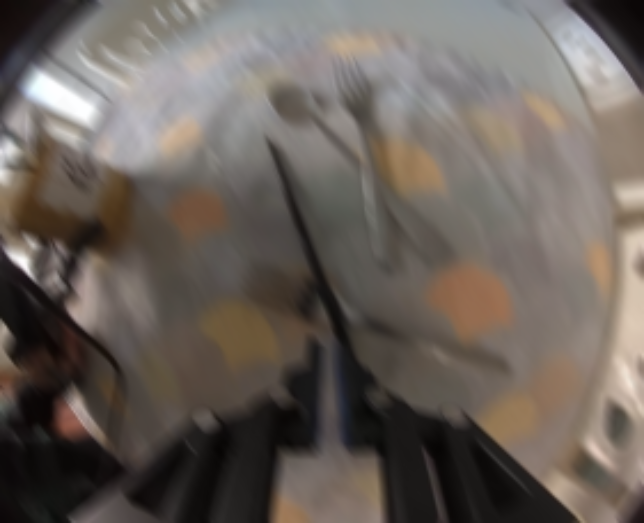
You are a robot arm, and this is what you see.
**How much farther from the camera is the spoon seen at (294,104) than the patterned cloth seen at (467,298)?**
1.0 inches

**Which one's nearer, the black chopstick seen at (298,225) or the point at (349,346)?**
the point at (349,346)

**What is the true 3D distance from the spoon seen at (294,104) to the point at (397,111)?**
3.1 inches

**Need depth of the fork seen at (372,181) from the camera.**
5.5 inches

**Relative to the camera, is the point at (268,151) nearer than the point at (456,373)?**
no

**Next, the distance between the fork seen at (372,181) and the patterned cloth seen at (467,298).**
3.5 inches

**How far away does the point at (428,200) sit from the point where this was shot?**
5.3 inches

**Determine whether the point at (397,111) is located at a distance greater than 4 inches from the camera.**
yes

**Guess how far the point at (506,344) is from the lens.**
4.7 inches

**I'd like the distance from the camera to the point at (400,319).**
5.2 inches

